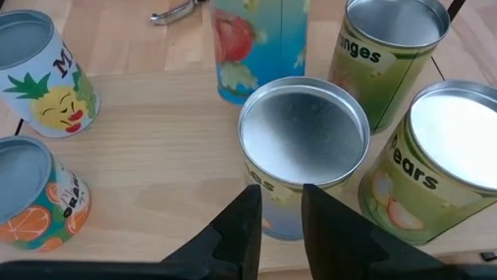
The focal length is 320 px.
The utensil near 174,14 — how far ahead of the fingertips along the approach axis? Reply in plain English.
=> The remaining forward travel before the fingers are even with the utensil near 174,14 is 370 millimetres.
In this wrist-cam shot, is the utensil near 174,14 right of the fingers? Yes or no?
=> no
